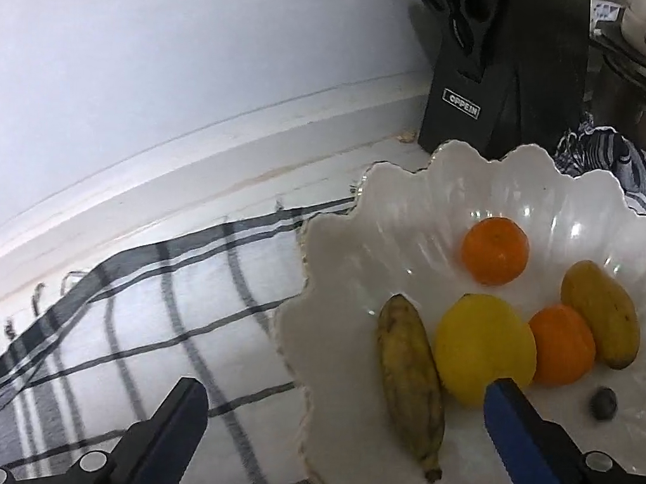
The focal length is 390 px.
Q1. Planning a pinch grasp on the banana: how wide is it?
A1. 3.0 cm

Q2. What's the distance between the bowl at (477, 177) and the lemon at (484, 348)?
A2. 13.2 cm

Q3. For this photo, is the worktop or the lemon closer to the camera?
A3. the lemon

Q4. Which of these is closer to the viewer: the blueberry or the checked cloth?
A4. the blueberry

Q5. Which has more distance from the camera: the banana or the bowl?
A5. the bowl

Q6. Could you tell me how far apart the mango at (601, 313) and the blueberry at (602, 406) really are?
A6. 5.7 cm

